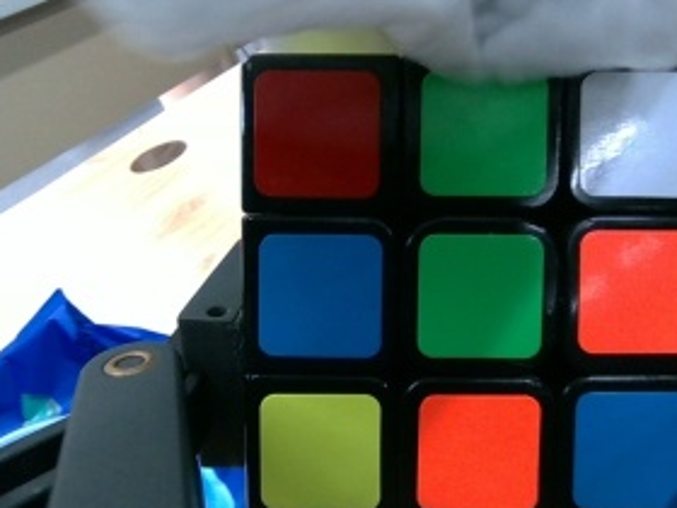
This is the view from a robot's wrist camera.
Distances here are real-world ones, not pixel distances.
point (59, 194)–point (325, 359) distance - 45 cm.
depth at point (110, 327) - 23 cm.
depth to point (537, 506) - 7 cm.
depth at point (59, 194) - 45 cm.
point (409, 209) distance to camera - 7 cm.
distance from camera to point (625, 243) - 6 cm.
